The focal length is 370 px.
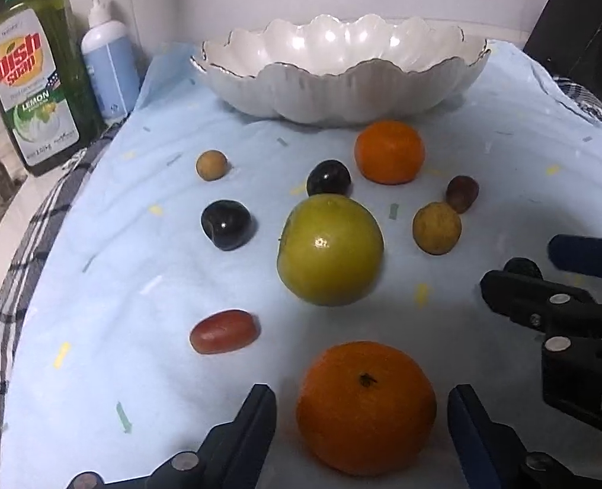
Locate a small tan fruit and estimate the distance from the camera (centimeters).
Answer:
(212, 165), 25.2 centimeters

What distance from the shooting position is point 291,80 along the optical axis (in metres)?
0.234

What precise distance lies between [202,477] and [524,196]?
0.783 ft

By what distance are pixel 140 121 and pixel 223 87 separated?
0.159m

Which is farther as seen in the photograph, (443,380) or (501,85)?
(501,85)

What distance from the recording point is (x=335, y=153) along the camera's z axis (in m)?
0.265

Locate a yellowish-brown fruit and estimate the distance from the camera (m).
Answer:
(437,227), 0.172 m

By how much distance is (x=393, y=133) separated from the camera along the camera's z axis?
0.217 metres

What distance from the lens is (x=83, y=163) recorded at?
312 millimetres

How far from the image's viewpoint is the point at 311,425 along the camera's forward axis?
101 mm

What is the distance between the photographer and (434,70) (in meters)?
0.227

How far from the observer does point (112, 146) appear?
332 mm

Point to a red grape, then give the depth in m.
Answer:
(224, 331), 0.149 m

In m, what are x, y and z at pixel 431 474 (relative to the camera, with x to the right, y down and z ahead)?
(0.043, 0.078, 0.101)

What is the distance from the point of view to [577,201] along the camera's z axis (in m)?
0.203

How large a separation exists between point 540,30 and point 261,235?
1.819ft

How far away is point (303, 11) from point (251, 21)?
0.070m

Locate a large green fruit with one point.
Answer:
[330,251]

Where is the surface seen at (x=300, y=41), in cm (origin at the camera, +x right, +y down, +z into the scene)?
(-1.0, -26.4, 42.1)

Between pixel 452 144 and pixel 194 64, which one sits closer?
pixel 452 144

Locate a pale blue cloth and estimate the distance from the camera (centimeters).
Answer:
[176,263], 19.6 centimeters

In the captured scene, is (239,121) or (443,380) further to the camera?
(239,121)

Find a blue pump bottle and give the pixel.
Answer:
[109, 67]
